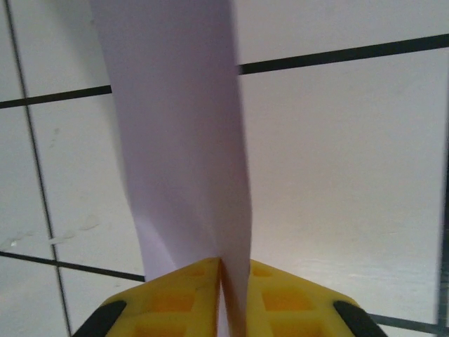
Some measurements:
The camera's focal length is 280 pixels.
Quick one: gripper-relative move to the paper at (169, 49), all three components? Expressed in the hand's own frame, the displacement to the paper is 2.5 cm left, 6.6 cm up and 5.9 cm forward.
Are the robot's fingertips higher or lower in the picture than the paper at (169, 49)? In the picture, the robot's fingertips appear lower than the paper at (169, 49).
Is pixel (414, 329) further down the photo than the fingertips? Yes.
